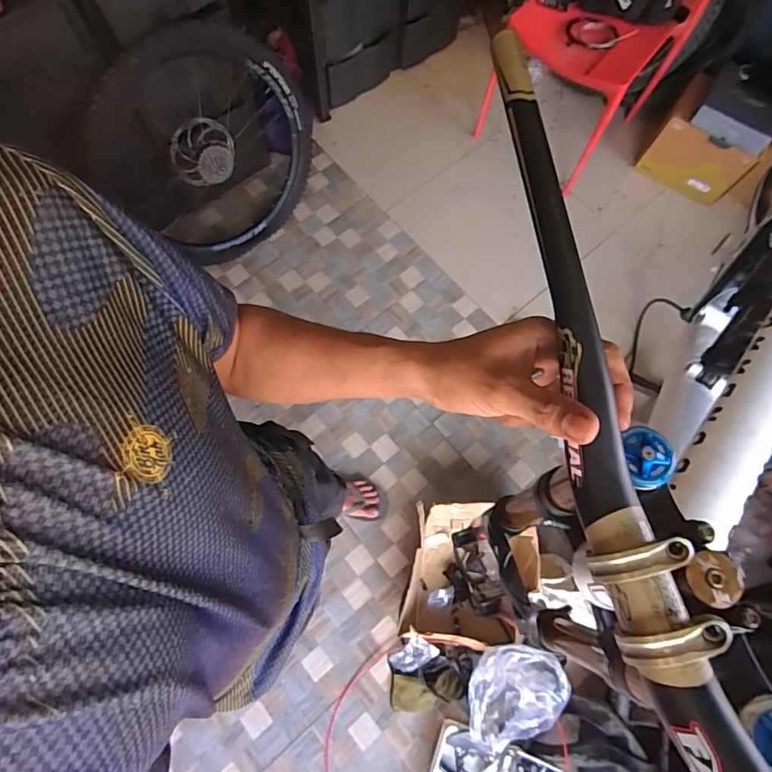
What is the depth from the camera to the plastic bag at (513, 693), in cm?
111.7
